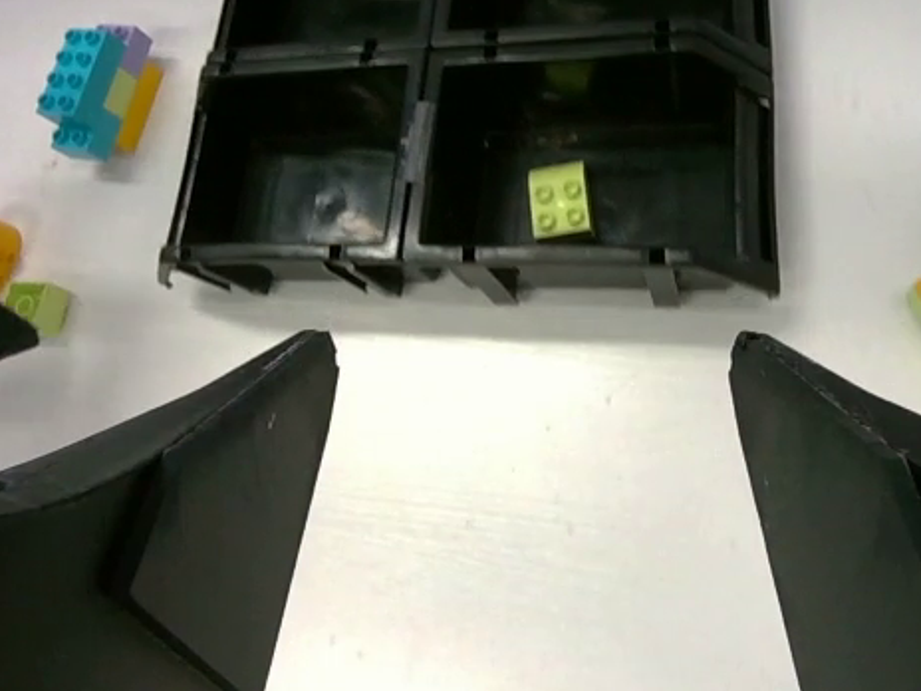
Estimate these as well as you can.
- In normalised coordinates running from -1 at the left edge to +1 at the right edge, is the tray at (755, 64)'s horizontal coordinate positive or negative?
- positive
- Before grasping, the arm should get the tray at (755, 64) into the image centre. Should the camera yaw right or left?
- right
